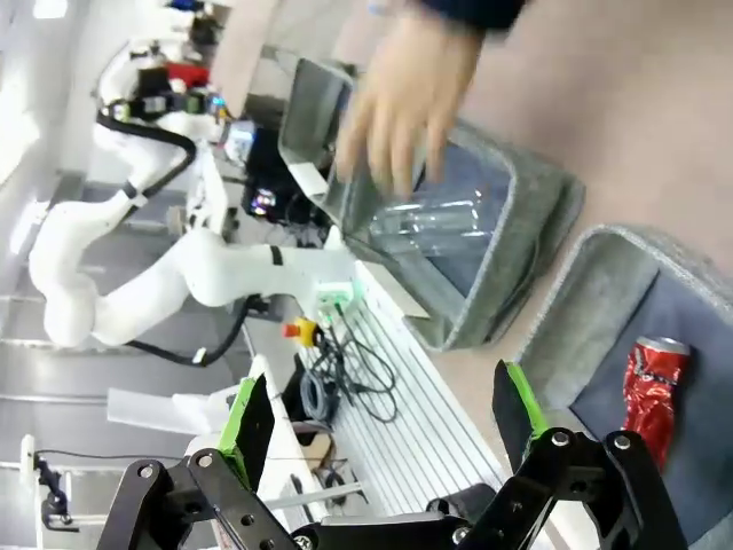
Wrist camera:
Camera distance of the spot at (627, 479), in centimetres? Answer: approximately 7.6 cm
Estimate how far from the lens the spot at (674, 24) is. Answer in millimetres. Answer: approximately 274 mm
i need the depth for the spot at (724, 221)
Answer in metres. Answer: approximately 0.257 m
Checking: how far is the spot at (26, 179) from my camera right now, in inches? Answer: approximately 111.6 in
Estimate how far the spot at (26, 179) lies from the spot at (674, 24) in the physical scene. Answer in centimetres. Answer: approximately 431.4 cm
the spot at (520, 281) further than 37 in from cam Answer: nope
